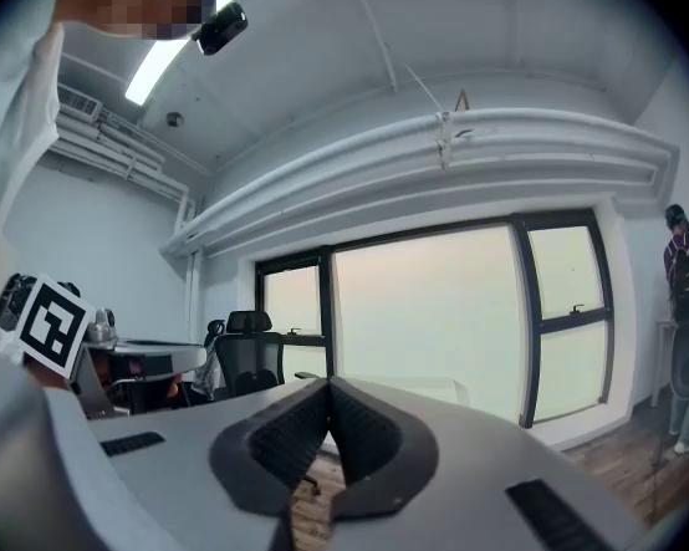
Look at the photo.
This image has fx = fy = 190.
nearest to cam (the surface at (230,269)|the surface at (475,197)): the surface at (475,197)
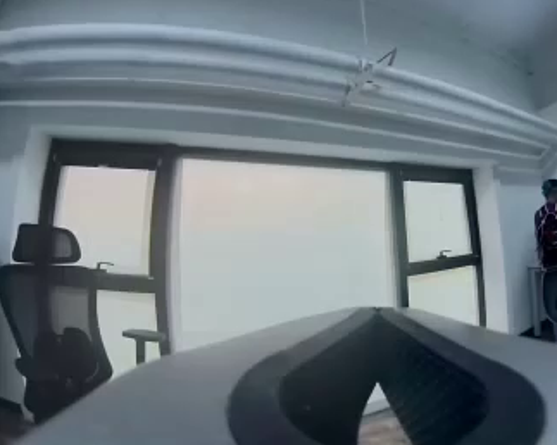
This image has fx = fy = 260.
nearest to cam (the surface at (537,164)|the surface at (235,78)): the surface at (235,78)
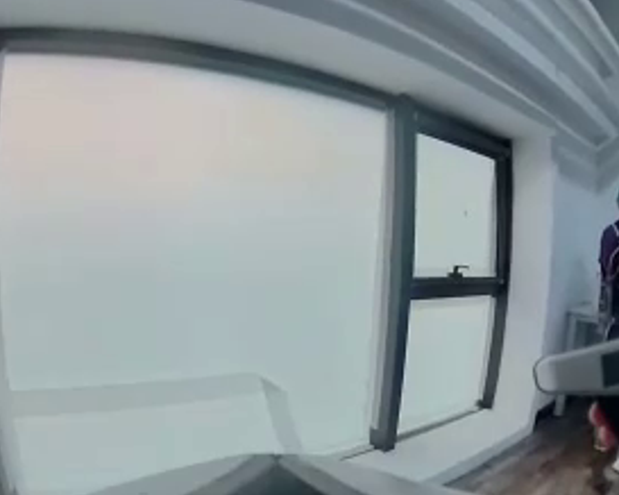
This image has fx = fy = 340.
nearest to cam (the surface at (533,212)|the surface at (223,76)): the surface at (223,76)
